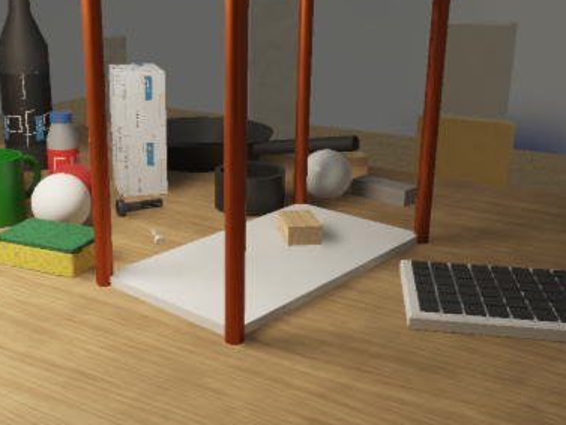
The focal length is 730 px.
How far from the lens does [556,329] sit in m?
0.629

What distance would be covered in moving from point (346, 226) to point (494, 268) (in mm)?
187

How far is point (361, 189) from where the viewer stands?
1009 millimetres

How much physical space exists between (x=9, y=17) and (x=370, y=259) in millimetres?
652

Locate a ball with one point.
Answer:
(62, 200)

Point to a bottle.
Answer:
(24, 75)

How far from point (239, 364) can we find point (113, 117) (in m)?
0.530

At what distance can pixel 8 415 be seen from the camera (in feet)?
1.621

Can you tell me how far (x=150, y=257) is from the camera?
75.2 cm

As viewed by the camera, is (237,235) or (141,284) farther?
(141,284)

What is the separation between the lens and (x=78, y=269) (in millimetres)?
719

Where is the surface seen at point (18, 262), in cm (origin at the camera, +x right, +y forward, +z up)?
(-27.2, 73.3, -5.2)

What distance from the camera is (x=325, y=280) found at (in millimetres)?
713

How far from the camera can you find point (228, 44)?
0.528 meters

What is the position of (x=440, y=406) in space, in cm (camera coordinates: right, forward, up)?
(11.1, 53.4, -13.7)

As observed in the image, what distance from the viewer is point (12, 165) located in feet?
2.754

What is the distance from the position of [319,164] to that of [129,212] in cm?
25.3
